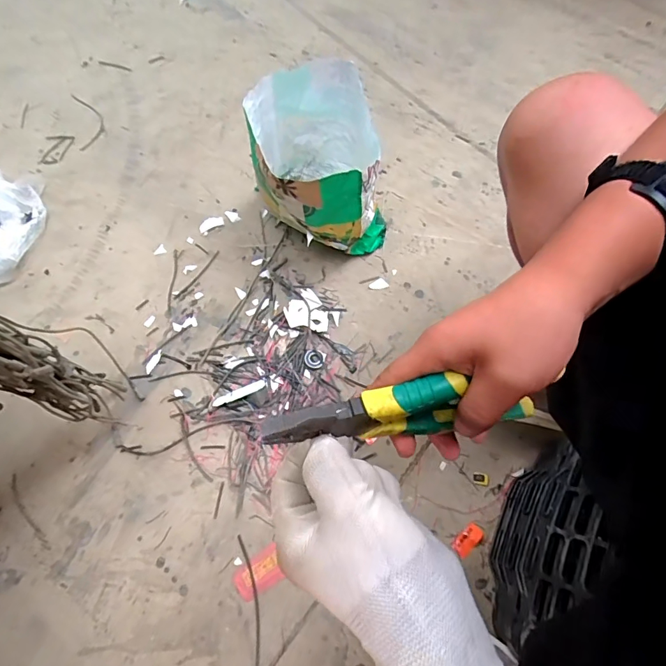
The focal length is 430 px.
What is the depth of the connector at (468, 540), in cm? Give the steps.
Opposite edges: (455, 552), (481, 528)
Real size ~ 5.4 cm
Size in pixels = sqrt((481 - 455)**2 + (552 - 528)**2) = 35 px
Distance = focal length * real size / size in pixels = 430 * 5.4 / 35 = 66.3 cm
